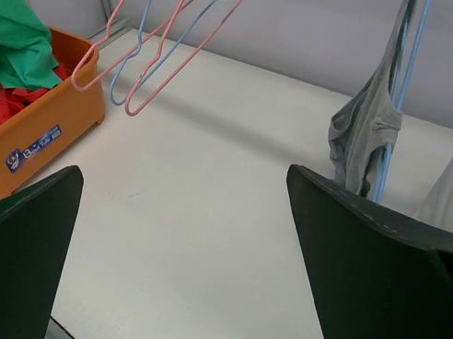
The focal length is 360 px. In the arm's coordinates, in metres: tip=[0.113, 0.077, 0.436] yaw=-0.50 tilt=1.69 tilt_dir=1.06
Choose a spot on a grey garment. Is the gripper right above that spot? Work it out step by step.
Grey garment: pixel (376, 128)
Going straight down, the gripper lands: below the picture
Error right in the picture ≈ 0.160 m
Error up in the picture ≈ 0.133 m
Picture right, in the arm's axes = (cos(yaw), sin(yaw)) = (cos(-0.50), sin(-0.50)) = (0.878, -0.479)
Picture up, in the arm's axes = (-sin(yaw), cos(yaw)) = (0.479, 0.878)
Move = error right × picture right + error up × picture up = 0.160 × (0.878, -0.479) + 0.133 × (0.479, 0.878) = (0.204, 0.040) m
Goal = tip + move = (0.113, 0.077) + (0.204, 0.040) = (0.317, 0.117) m
Length of the move = √(0.204² + 0.040²) = 0.208 m
Lined up (within 0.02 m)? 0.208 ≥ 0.02, so no
